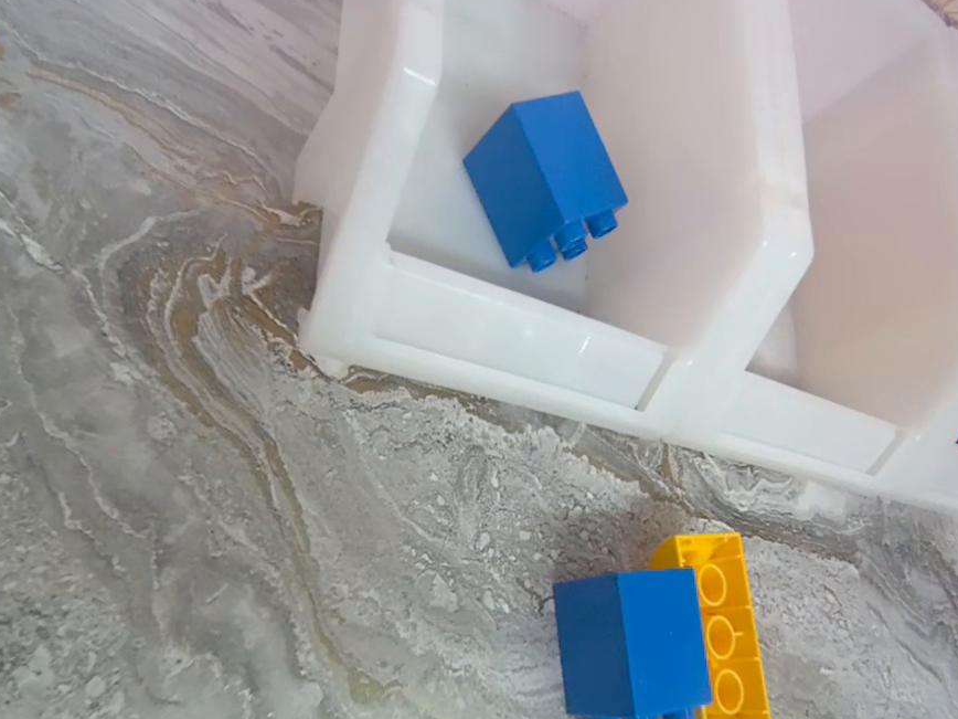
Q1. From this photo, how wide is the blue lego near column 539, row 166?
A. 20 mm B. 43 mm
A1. B

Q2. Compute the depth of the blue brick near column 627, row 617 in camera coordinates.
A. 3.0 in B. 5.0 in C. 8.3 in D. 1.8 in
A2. C

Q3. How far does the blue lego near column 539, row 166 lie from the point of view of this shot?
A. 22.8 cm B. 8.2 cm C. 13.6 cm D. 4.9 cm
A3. A

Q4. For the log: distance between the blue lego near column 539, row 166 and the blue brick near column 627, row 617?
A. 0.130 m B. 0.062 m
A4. A

